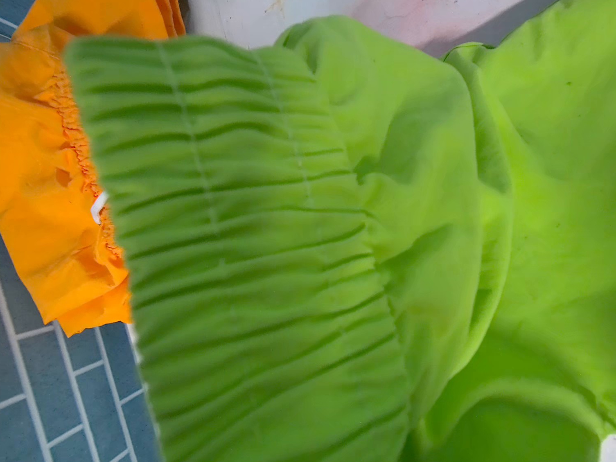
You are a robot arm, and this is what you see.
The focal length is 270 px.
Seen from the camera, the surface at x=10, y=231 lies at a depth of 34.2 cm.
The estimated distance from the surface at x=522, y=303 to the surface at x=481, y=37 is 17.9 cm.
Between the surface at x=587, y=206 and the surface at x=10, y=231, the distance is 54.2 cm.
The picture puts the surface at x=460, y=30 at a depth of 20.3 cm.
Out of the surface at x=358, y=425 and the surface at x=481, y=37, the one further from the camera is the surface at x=481, y=37.
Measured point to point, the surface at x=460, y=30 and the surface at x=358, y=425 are 25.0 cm apart.
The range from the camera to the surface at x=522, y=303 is 17.3 cm.
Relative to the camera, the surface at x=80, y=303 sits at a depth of 31.9 cm.
